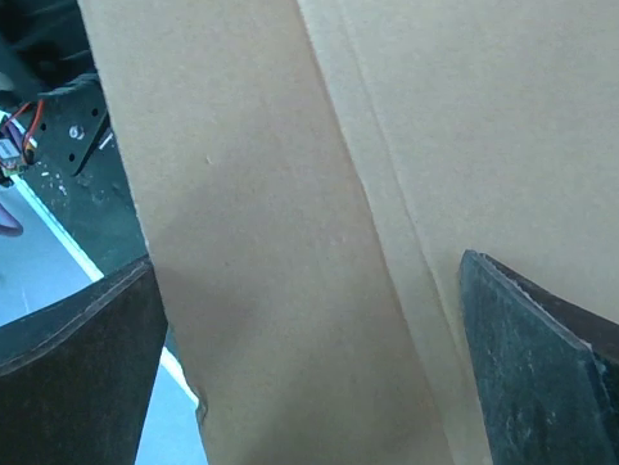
- Which side would I find the cardboard @ x=541, y=81 on relative to my fingers, left or right?
- Right
- How far back from the lens is the cardboard @ x=541, y=81?
- 16.9 centimeters
